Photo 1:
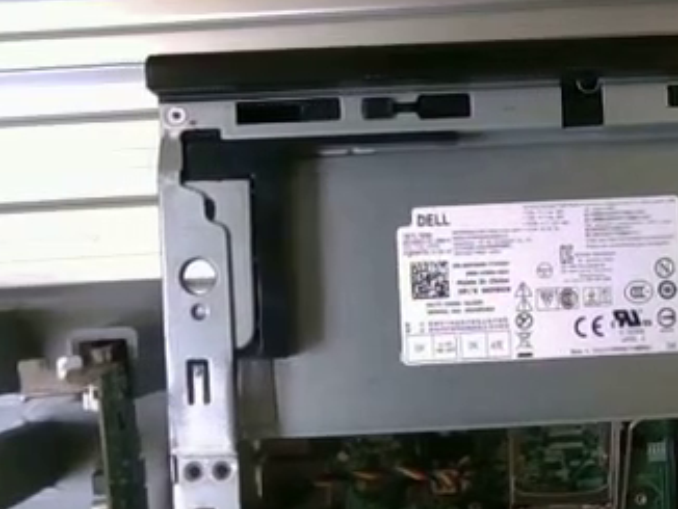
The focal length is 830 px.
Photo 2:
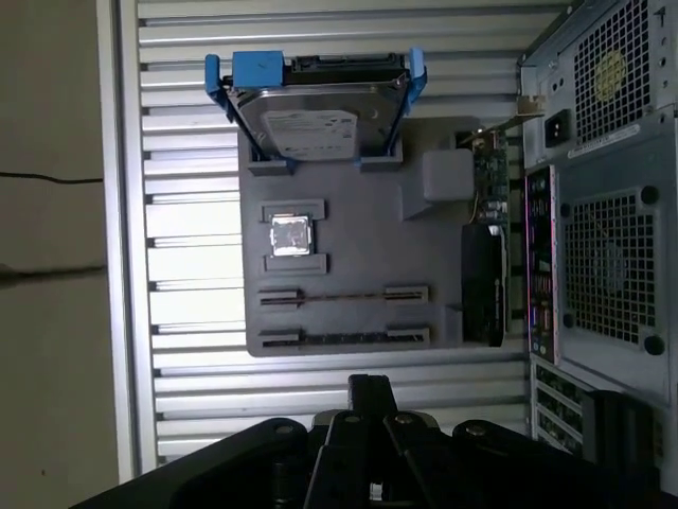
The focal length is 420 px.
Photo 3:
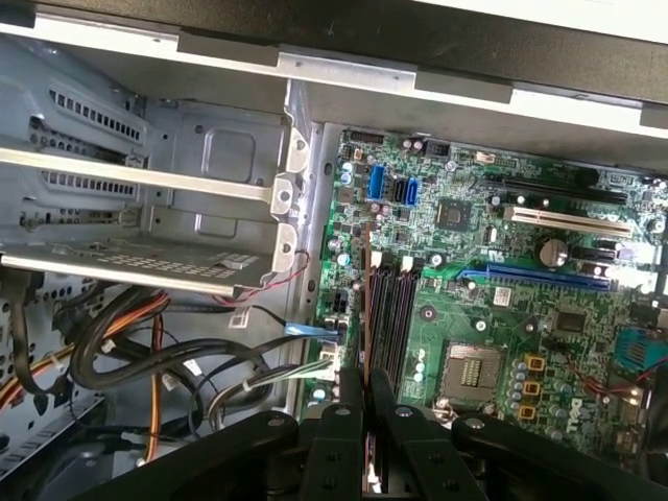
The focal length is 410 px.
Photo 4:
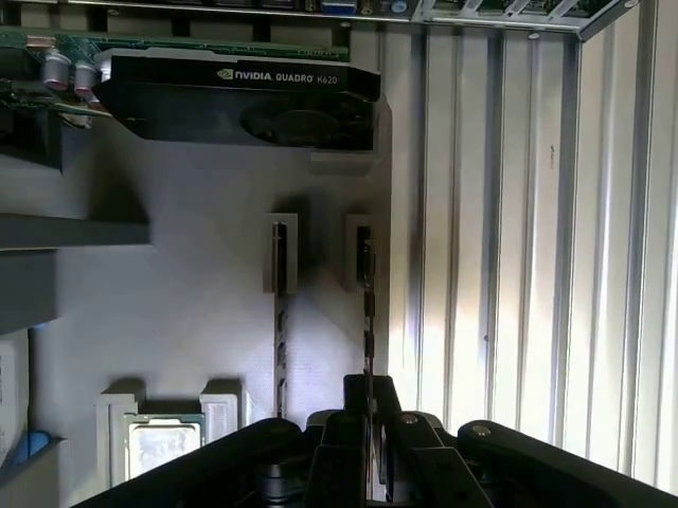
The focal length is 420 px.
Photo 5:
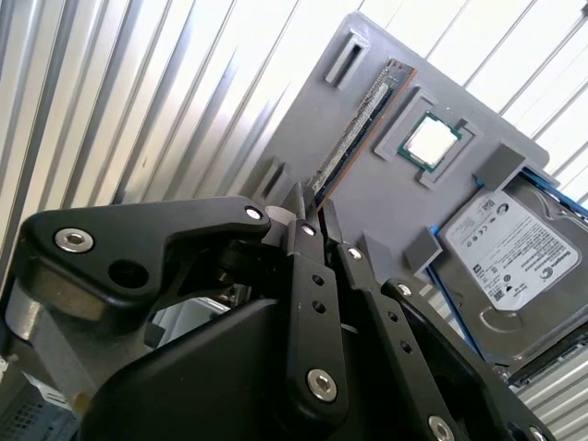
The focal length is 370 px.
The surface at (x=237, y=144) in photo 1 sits 0.215 metres from the camera.
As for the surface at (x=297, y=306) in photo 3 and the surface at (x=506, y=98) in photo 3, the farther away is the surface at (x=297, y=306) in photo 3.
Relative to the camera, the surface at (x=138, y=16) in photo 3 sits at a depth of 0.124 metres.
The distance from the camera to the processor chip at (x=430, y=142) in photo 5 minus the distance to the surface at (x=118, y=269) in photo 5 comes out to 0.219 metres.
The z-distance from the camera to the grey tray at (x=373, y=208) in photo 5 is 0.327 metres.
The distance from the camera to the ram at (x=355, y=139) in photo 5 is 0.140 metres.
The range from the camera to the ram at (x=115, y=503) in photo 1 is 0.302 metres.
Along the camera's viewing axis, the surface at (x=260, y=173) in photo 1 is 0.213 metres out.
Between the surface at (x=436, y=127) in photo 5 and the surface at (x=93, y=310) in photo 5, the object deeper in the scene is the surface at (x=436, y=127) in photo 5.
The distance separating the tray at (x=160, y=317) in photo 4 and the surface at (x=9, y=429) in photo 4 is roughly 0.078 metres.
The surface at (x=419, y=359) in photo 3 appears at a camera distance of 0.296 metres.
